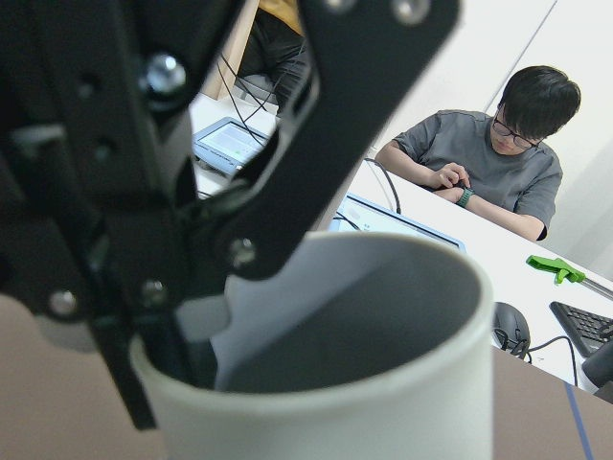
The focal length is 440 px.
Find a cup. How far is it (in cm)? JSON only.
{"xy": [354, 355], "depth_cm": 14.9}
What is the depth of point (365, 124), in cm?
7.6
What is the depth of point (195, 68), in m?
0.08
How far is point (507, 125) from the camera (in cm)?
127.2
